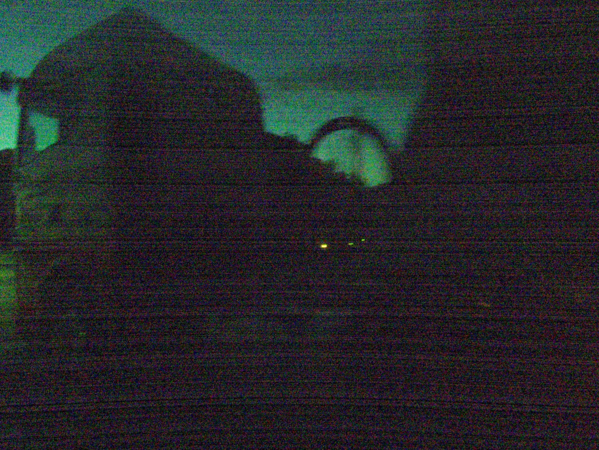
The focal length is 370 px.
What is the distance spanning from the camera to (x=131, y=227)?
10.3ft

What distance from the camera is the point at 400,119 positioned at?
274cm

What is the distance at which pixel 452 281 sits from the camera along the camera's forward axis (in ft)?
8.27

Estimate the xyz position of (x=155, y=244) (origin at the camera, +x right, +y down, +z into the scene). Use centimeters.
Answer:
(-118, 15, 295)

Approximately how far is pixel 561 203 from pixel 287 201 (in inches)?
117

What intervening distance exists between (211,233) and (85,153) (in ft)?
4.68

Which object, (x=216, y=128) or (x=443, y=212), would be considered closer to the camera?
(x=443, y=212)

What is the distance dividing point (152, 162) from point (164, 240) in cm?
62

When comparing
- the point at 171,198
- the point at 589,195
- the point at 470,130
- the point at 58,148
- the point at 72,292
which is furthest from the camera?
the point at 58,148

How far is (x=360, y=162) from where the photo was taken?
329 centimetres

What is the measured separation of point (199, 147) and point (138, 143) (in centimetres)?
51

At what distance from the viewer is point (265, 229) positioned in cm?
420

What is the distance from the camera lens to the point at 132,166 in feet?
10.1

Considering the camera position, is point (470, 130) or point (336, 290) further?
point (336, 290)

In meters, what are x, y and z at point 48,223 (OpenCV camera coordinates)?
(-2.68, -0.02, 3.80)

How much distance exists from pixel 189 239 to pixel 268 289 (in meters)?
0.91

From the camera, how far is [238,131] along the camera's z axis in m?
3.81

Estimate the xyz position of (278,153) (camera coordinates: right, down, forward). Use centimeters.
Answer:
(-26, -85, 451)

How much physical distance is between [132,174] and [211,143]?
0.75 meters

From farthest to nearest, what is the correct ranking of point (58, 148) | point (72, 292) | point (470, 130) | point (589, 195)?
point (58, 148) > point (72, 292) > point (470, 130) > point (589, 195)

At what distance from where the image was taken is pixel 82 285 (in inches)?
134

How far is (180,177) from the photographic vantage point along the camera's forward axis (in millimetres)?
2990

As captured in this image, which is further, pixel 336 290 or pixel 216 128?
pixel 336 290
